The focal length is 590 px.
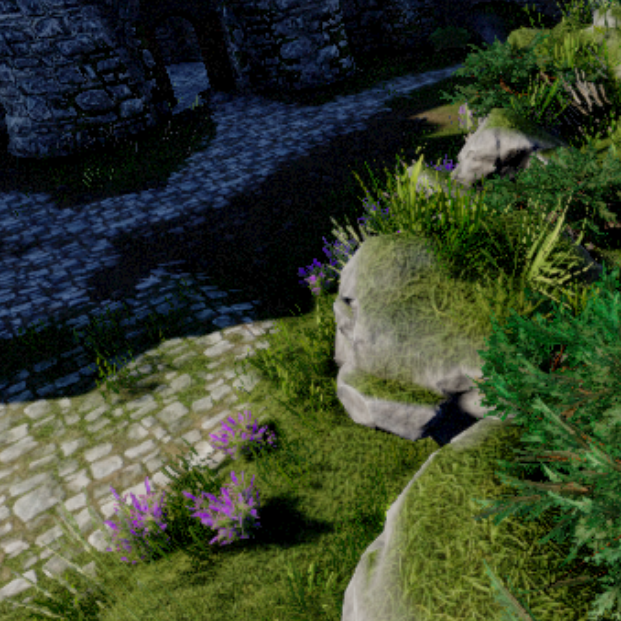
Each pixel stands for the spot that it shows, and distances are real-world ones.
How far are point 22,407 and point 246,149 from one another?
10681mm

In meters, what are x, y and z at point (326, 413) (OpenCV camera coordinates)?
(0.22, 1.13, 6.32)

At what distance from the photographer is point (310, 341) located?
24.6 feet

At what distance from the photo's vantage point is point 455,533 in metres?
3.12

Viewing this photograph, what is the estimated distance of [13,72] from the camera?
61.0 feet

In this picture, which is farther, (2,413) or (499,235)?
(2,413)

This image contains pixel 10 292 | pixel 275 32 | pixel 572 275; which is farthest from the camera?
pixel 275 32

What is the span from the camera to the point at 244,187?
14979mm

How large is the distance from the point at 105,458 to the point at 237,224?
706cm

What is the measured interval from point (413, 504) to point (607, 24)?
1210cm

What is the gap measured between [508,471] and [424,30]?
25.9 metres

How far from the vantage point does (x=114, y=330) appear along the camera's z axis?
9.84 m

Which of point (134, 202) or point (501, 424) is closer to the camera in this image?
point (501, 424)

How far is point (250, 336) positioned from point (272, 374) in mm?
1431

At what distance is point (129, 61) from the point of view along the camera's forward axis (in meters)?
20.3

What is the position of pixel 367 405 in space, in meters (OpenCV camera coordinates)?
(0.50, 0.81, 4.84)

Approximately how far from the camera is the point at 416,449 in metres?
5.65

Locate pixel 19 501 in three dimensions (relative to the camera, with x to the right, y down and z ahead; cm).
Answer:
(-322, 220, 712)

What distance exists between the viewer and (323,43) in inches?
885

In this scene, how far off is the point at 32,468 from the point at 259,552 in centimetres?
364

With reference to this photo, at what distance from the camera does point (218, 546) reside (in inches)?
216

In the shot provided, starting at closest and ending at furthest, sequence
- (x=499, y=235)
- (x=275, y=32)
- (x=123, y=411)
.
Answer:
(x=499, y=235)
(x=123, y=411)
(x=275, y=32)

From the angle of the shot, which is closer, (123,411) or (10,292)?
(123,411)
